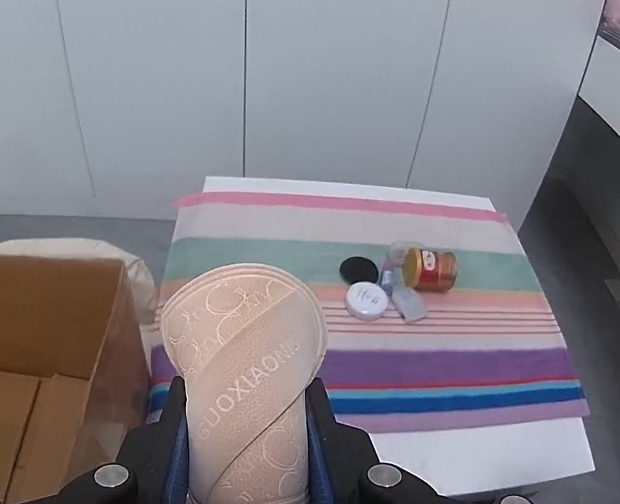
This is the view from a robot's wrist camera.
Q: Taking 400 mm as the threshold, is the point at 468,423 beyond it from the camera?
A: Yes
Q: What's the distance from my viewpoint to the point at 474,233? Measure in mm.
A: Depth: 741 mm.
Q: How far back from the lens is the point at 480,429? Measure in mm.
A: That's 477 mm.
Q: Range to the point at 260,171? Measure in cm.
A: That's 122.9 cm.
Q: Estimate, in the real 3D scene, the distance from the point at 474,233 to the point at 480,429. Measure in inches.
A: That's roughly 14.4 in.
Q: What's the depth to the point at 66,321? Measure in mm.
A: Maybe 412 mm.
